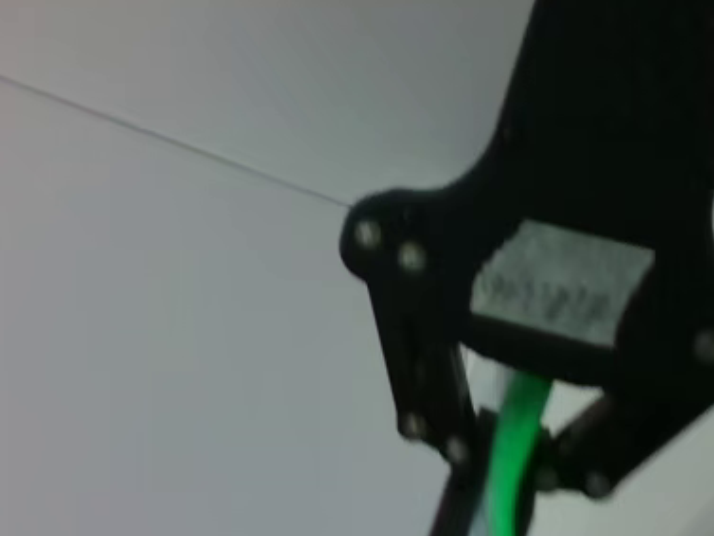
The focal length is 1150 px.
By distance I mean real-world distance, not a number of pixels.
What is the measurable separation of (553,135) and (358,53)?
695 mm

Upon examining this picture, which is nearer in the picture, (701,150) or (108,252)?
(701,150)

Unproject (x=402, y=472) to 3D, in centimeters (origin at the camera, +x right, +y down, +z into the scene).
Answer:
(2.5, 11.2, 62.6)

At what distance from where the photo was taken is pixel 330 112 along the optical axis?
2.683 ft

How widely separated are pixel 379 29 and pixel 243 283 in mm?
318

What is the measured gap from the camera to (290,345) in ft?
2.16

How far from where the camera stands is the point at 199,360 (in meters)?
0.62

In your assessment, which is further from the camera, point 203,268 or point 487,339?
point 203,268

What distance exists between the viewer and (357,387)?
0.66 m

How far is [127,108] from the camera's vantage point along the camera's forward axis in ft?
2.43

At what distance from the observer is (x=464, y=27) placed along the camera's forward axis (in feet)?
3.16

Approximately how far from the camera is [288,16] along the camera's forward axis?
0.88m

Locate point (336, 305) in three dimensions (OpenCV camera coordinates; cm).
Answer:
(-1.3, 2.3, 69.4)

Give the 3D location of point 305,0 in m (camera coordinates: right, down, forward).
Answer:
(-0.039, -0.204, 0.900)

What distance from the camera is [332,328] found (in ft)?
2.23

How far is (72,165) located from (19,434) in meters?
0.20

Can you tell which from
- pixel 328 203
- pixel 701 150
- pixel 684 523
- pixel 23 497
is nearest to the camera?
pixel 701 150

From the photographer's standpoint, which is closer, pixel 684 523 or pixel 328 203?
pixel 684 523

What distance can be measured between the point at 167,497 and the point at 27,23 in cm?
35.5

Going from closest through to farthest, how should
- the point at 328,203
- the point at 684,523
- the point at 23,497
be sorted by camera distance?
the point at 684,523 → the point at 23,497 → the point at 328,203

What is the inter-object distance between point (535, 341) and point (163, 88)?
1.948 feet

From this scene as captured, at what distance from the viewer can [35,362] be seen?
0.58 meters

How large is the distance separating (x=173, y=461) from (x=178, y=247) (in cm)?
15.0
